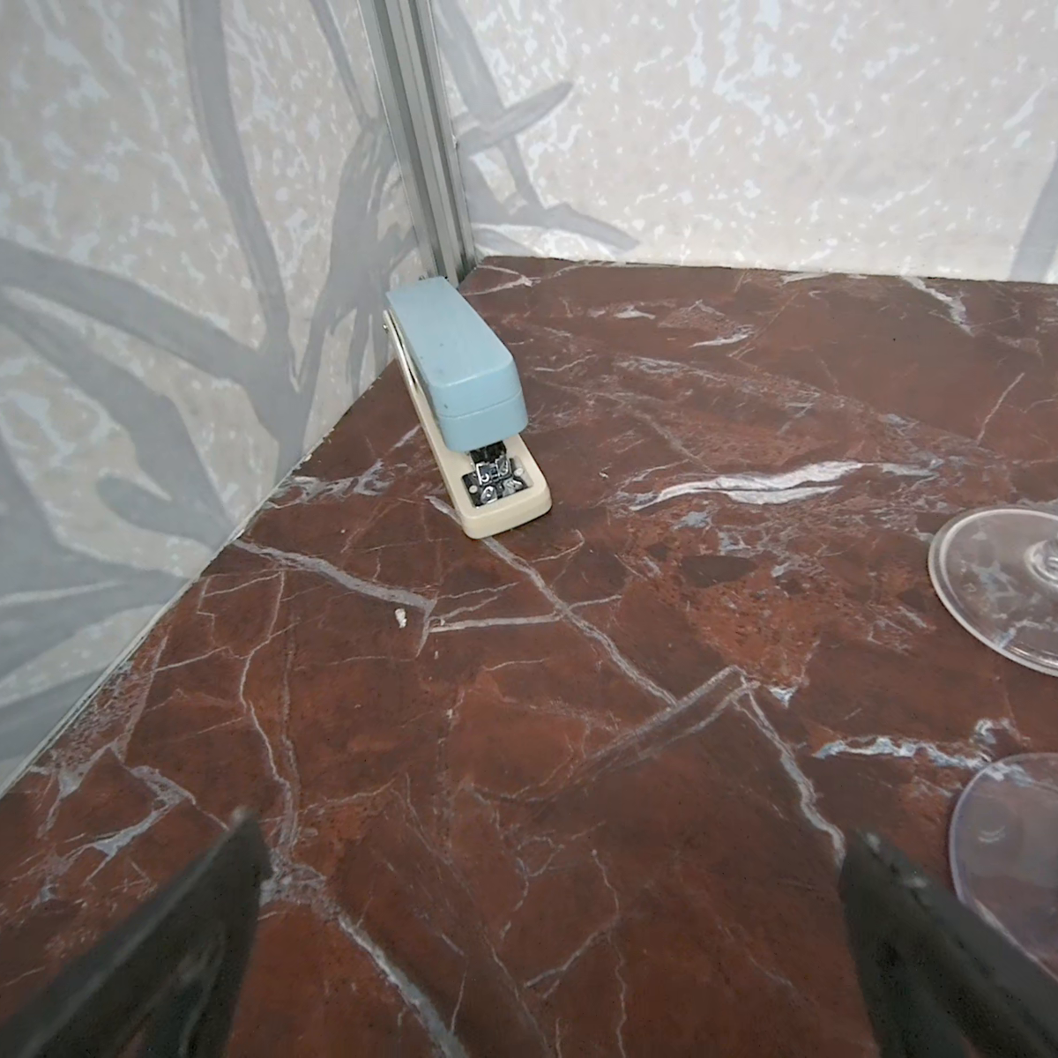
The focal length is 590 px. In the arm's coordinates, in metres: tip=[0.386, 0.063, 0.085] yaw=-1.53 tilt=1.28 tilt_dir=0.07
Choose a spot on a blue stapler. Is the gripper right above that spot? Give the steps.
Blue stapler: pixel (454, 358)
Where the gripper would land: (576, 985)
Error right in the image ≈ -0.034 m
Error up in the image ≈ 0.174 m
Image right, in the arm's axes = (cos(yaw), sin(yaw)) = (cos(-1.53), sin(-1.53)) = (0.041, -0.999)
Image up, in the arm's axes = (-sin(yaw), cos(yaw)) = (0.999, 0.041)
Move = error right * image right + error up * image up = -0.034 * (0.041, -0.999) + 0.174 * (0.999, 0.041) = (0.172, 0.041) m
Target = tip + move = (0.386, 0.063) + (0.172, 0.041) = (0.558, 0.104) m
Distance to move = sqrt(0.172^2 + 0.041^2) = 0.177 m
Lined up (within 0.02 m)? 0.177 >= 0.02, so no
